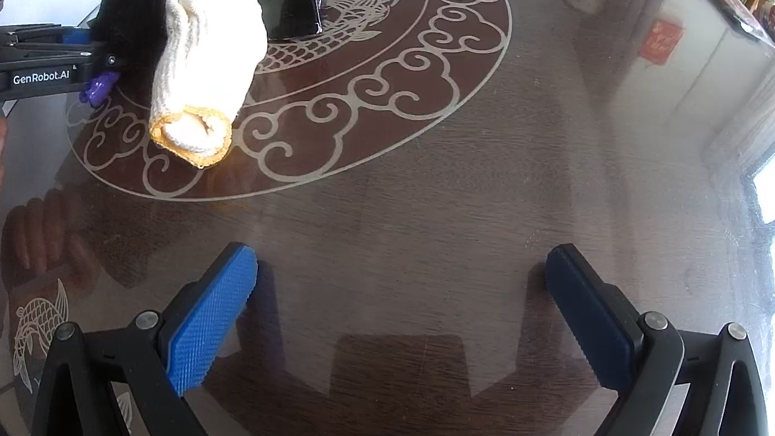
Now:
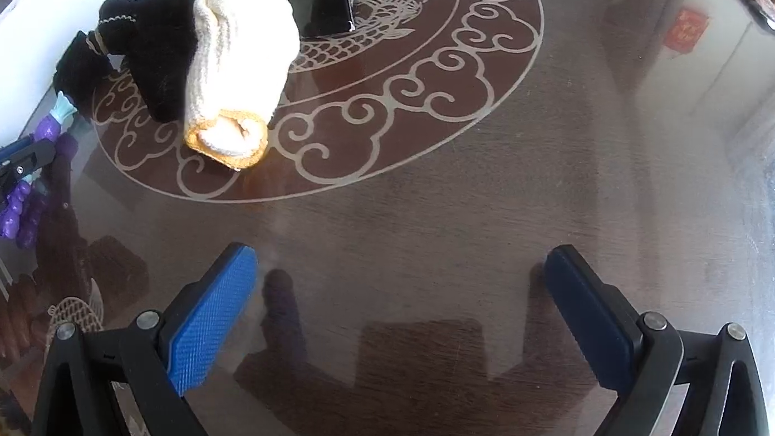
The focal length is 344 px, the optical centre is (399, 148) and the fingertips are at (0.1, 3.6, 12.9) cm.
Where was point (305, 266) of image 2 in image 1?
[268, 264]
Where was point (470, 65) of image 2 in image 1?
[436, 66]
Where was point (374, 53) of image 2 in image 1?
[341, 54]
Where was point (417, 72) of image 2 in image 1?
[382, 72]
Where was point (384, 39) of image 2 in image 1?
[351, 41]
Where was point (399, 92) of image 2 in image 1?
[364, 92]
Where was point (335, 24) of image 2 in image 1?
[303, 26]
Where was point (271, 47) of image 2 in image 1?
[239, 45]
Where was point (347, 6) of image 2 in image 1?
[314, 8]
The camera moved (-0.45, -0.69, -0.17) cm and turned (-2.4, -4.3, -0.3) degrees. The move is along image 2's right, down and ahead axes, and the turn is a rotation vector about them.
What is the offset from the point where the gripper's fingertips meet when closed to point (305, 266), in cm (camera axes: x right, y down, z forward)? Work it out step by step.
Match in image 1: (268, 264)
Lens distortion: too large to triangulate
Estimated depth ≈ 11.9 cm
Right of the camera ≈ -3.5 cm
Down from the camera ≈ 4.4 cm
From the fingertips = (right, down, depth) − fingertips = (-3.5, 4.4, 11.9) − (0.1, 3.6, 12.9) = (-3.6, 0.8, -1.0) cm
Between the fingers? maybe
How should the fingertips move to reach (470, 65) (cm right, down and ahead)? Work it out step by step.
Match in image 1: (436, 66)
Lens distortion: small
Without the rotation = (436, 66) rotated by (2.4, 4.3, 0.3) degrees = (463, 50)
Shift in y = 50 − 65 = -15 px
Pixels from centre = 50 − 148 = -98 px
Depth = (focal length × move down − pixels from centre × move ahead) ÷ shift = (344 × (-0.69) − (-98) × (-0.17)) ÷ (-15) = (-237.36 − 16.66) ÷ (-15) = -254.02 ÷ (-15) = 16.9 cm
Right of the camera ≈ 3.7 cm
Down from the camera ≈ -4.2 cm
From the fingertips = (right, down, depth) − fingertips = (3.7, -4.2, 16.9) − (0.1, 3.6, 12.9) = (3.6, -7.8, 4.0) cm
Between the fingers? no
